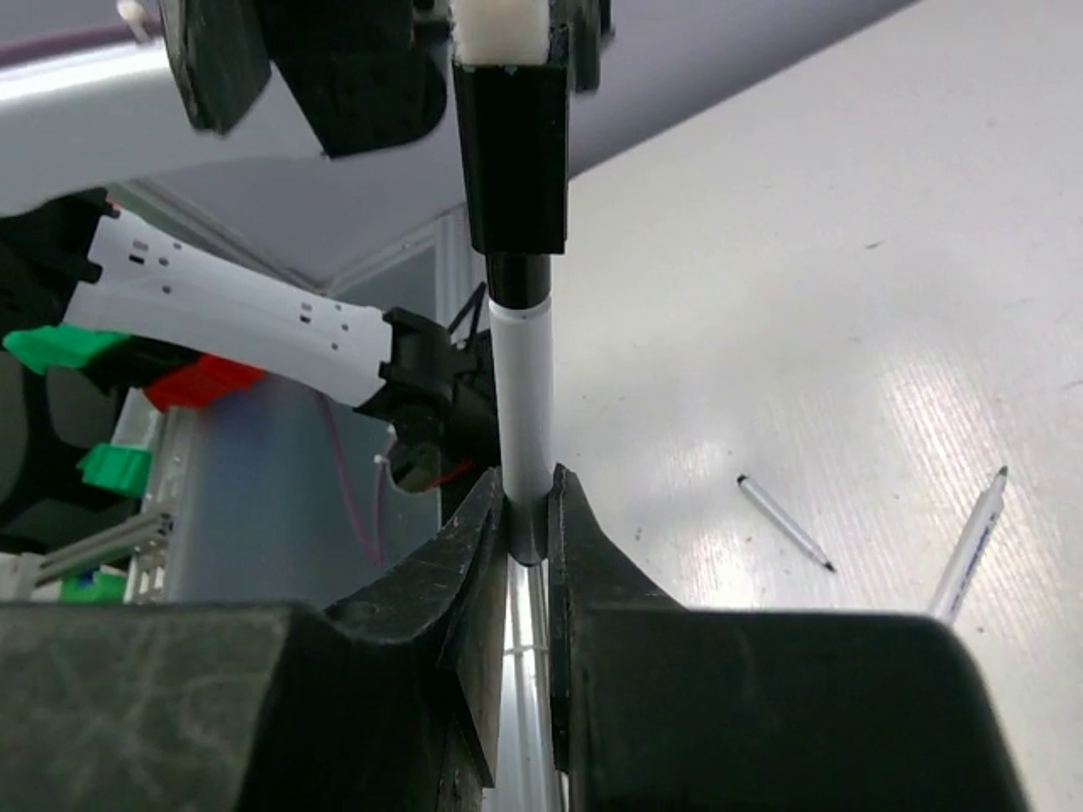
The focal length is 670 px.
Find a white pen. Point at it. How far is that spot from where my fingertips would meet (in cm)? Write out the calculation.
Where the fingertips would meet: at (530, 485), depth ≈ 14.9 cm
White pen: at (750, 489), depth ≈ 47.3 cm
Forward = object depth - fingertip depth = 47.3 - 14.9 = 32.4 cm
Right of the fingertips ≈ 14.5 cm
Down from the fingertips ≈ 4.3 cm
Straight-line distance = sqrt(forward^2 + right^2 + down^2) = sqrt(32.4^2 + 14.5^2 + 4.3^2) = 35.8 cm
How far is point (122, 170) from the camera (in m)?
0.307
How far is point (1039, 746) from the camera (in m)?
0.346
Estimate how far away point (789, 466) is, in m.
0.470
